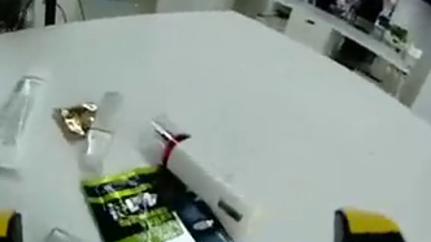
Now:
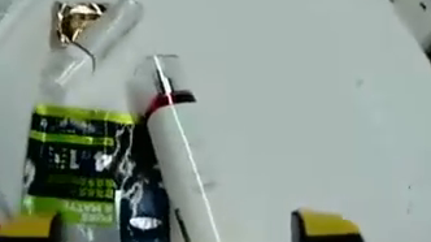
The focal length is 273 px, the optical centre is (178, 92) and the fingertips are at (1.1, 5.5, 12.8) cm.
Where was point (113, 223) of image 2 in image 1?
[183, 233]
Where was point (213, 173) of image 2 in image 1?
[227, 171]
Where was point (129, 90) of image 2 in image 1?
[141, 151]
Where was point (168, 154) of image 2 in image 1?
[191, 177]
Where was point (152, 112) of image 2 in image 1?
[167, 157]
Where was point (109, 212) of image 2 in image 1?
[176, 227]
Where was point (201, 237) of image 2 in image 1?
[245, 208]
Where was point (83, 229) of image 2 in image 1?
out of view
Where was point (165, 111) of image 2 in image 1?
[176, 150]
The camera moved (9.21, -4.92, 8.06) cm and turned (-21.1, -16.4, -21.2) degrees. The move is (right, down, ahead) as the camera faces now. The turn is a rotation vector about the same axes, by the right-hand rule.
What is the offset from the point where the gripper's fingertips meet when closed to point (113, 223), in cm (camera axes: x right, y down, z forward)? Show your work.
Match in image 1: (183, 233)
Lens distortion: noticeable, but triangulation still works here
Without the rotation = (183, 233) rotated by (21.1, 16.4, 21.2) degrees = (227, 132)
Shift in x = 227 - 113 = 114 px
Pixels from centre = 227 - 178 = 49 px
Depth = (focal length × move right - pixels from centre × move ahead) / shift = (273 × 9.21 - 49 × 8.06) / 114 = (2514.33 - 394.94) / 114 = 2119.39 / 114 = 18.6 cm
Right of the camera ≈ -4.9 cm
Down from the camera ≈ 9.8 cm
Offset = (right, down, depth) - fingertips = (-4.9, 9.8, 18.6) - (1.1, 5.5, 12.8) = (-6.0, 4.3, 5.8) cm
Is that point where the fingertips would close? no
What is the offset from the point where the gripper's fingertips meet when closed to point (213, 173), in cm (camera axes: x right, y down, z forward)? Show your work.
Match in image 1: (227, 171)
Lens distortion: small
Without the rotation = (227, 171) rotated by (21.1, 16.4, 21.2) degrees = (293, 100)
Shift in x = 293 - 213 = 80 px
Pixels from centre = 293 - 178 = 115 px
Depth = (focal length × move right - pixels from centre × move ahead) / shift = (273 × 9.21 - 115 × 8.06) / 80 = (2514.33 - 926.9) / 80 = 1587.43 / 80 = 19.8 cm
Right of the camera ≈ 2.6 cm
Down from the camera ≈ 6.1 cm
Offset = (right, down, depth) - fingertips = (2.6, 6.1, 19.8) - (1.1, 5.5, 12.8) = (1.5, 0.6, 7.0) cm
Is that point where the fingertips would close? no
